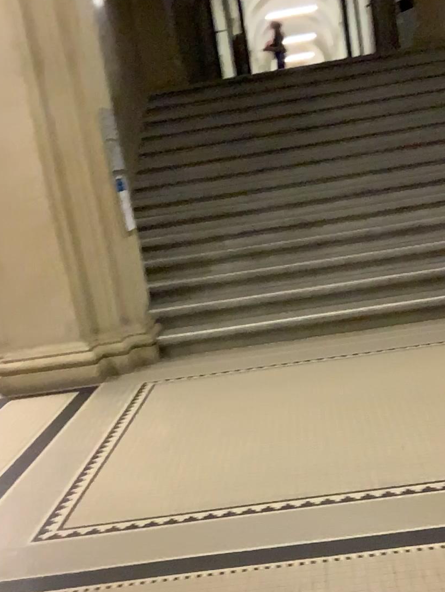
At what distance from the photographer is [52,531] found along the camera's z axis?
3515 mm

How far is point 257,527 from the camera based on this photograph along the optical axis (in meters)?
3.24

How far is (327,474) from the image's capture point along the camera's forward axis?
3647 millimetres

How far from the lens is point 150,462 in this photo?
4.14m

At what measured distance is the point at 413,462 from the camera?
363 centimetres
